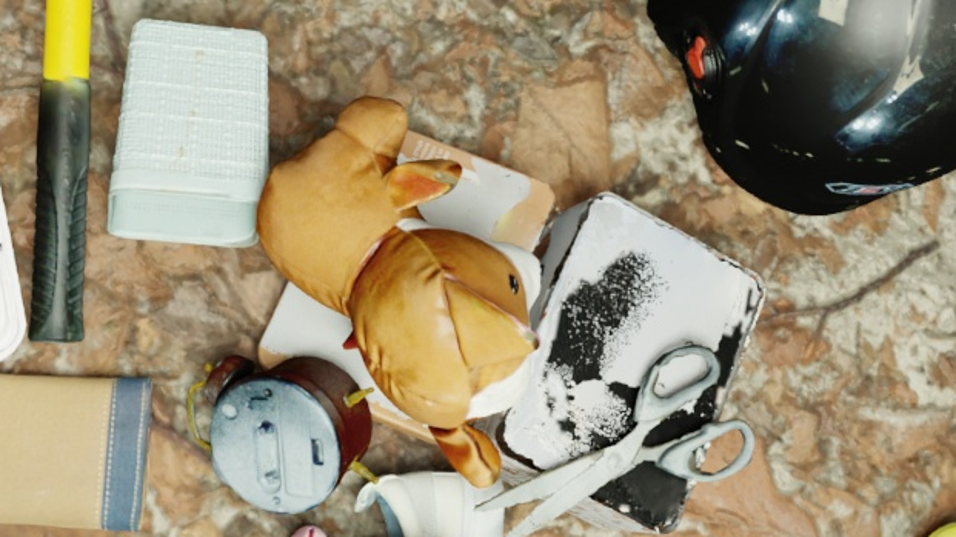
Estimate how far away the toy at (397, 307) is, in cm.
75.0
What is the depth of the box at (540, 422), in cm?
85.3
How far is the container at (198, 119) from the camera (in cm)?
83.3
